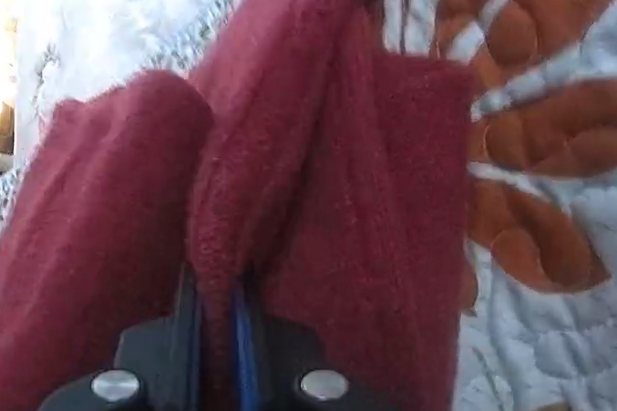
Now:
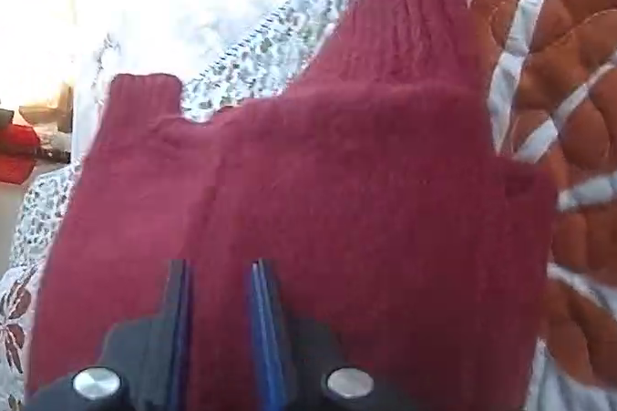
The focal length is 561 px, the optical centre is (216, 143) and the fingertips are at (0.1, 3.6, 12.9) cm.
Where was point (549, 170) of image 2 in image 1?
[477, 75]
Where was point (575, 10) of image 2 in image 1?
out of view
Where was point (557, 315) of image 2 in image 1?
[501, 220]
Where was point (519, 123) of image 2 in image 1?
[443, 29]
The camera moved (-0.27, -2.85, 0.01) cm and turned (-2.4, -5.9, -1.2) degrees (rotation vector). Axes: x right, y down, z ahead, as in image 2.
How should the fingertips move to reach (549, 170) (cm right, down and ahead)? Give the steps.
Match in image 1: (477, 75)
Lens distortion: too large to triangulate
Depth by eye ≈ 12.0 cm
Right of the camera ≈ 8.1 cm
Down from the camera ≈ 0.7 cm
From the fingertips = (right, down, depth) - fingertips = (8.1, 0.7, 12.0) - (0.1, 3.6, 12.9) = (8.0, -2.9, -0.9) cm
Would the fingertips close on that exact spot? no
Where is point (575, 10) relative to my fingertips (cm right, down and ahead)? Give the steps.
Match in image 1: out of view, so can't triangulate
Depth by eye ≈ 11.3 cm
Right of the camera ≈ 8.7 cm
Down from the camera ≈ -3.2 cm
From the fingertips = (right, down, depth) - fingertips = (8.7, -3.2, 11.3) - (0.1, 3.6, 12.9) = (8.6, -6.8, -1.6) cm
Would the fingertips close on that exact spot? no
